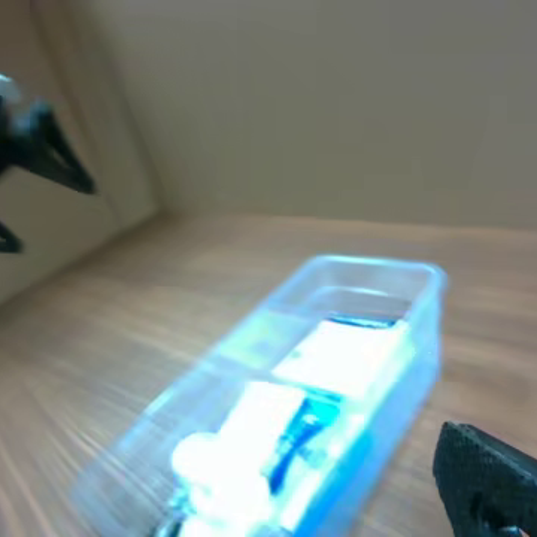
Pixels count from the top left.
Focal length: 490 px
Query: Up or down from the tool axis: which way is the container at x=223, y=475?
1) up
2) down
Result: 2
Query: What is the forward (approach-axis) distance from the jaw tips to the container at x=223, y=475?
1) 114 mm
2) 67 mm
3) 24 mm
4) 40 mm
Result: 1
